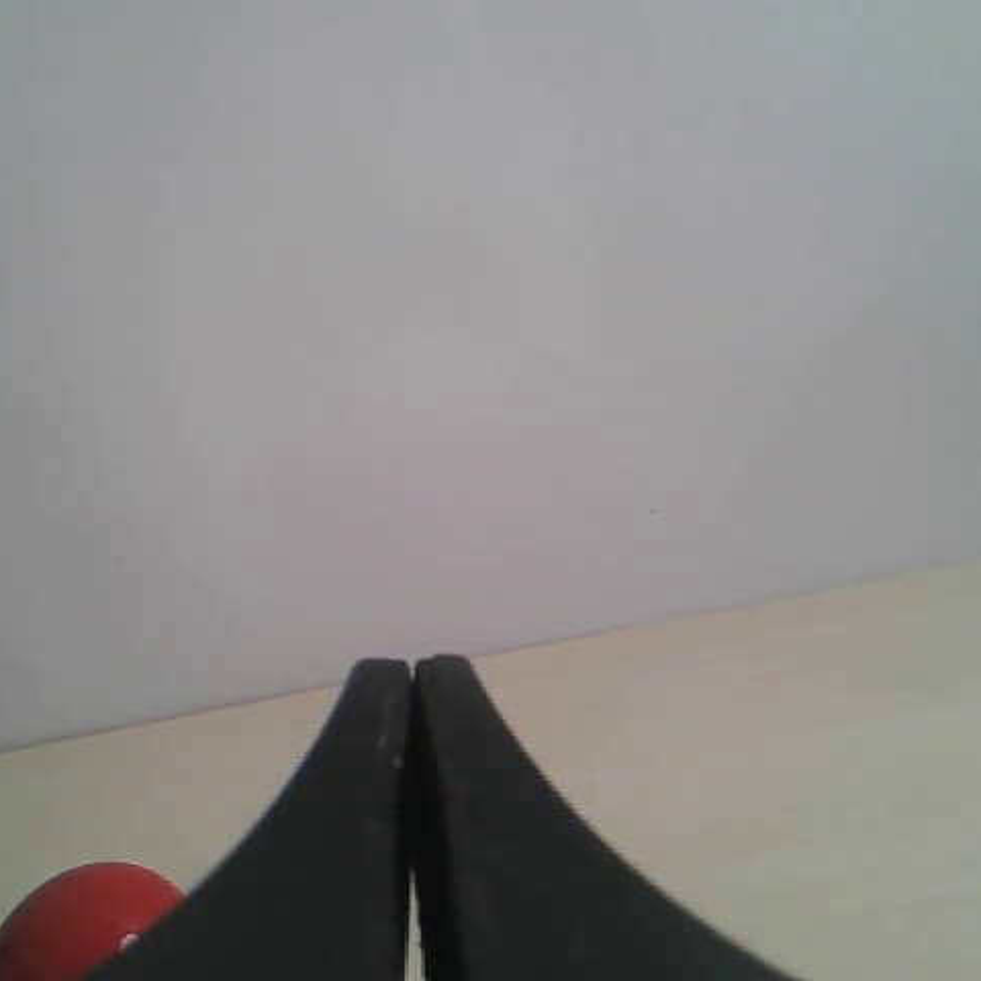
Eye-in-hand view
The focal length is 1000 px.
Prompt: The red button at pixel 80,922: nearer than 19 centimetres to the end effector's fingertips?
(A) No
(B) Yes
Response: (A)

